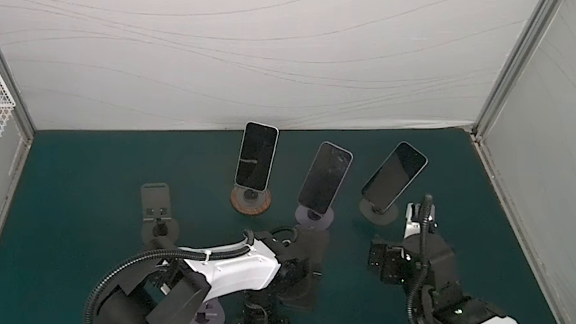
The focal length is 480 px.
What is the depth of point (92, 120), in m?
1.238
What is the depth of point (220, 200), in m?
1.100
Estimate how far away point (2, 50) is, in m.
1.087
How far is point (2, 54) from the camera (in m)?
1.094
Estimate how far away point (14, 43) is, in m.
1.066
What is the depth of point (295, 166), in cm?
101.6
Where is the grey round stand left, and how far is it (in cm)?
(159, 231), 105.8 cm
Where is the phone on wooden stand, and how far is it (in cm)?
(262, 138), 100.8 cm
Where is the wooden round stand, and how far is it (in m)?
(251, 202), 1.100 m
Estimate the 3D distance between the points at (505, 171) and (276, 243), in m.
0.799
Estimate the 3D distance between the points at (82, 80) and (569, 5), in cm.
108.1
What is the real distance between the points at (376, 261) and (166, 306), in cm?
42.7
